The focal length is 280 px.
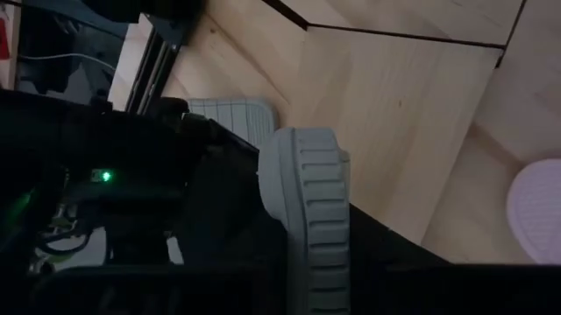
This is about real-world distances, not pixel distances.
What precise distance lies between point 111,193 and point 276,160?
0.360 ft

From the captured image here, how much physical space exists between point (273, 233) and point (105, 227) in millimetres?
136

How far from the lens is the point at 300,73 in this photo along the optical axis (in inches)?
13.85

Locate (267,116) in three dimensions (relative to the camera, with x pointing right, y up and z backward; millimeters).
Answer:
(-22, 63, -414)

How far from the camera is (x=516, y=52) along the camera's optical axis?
0.264 m

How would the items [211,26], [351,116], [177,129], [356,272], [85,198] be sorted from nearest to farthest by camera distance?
1. [356,272]
2. [85,198]
3. [177,129]
4. [351,116]
5. [211,26]

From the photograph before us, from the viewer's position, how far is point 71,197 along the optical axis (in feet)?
0.471

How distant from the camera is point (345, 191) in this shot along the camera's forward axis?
0.082 meters

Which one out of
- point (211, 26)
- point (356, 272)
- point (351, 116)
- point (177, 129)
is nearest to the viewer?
point (356, 272)

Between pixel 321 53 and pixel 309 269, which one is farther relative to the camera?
pixel 321 53

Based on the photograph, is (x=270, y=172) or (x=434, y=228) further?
(x=434, y=228)

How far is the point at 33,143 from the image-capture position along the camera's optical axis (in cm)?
12.9

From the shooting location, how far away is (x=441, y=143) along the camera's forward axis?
0.897 feet

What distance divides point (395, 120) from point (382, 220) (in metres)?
0.113

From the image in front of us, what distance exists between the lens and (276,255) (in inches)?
2.46

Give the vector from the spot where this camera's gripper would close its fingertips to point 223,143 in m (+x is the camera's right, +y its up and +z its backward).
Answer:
(-0.047, 0.030, -0.068)

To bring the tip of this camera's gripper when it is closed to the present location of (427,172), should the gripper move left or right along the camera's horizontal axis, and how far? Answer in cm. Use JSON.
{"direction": "right", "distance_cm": 13.6}

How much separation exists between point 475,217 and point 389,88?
16.8cm

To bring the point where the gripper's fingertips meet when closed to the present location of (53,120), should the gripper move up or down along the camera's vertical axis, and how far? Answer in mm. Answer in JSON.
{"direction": "up", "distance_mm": 38}

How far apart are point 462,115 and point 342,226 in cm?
24.3

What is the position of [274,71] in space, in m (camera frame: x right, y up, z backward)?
(-0.012, 0.133, -0.423)

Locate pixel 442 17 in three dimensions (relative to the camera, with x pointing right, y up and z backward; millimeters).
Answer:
(167, 150, -293)

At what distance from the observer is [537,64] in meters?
0.257

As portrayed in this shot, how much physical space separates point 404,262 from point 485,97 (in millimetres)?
299

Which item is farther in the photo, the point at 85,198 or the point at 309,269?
the point at 85,198

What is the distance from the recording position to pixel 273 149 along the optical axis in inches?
3.61

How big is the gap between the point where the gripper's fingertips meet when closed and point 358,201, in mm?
239
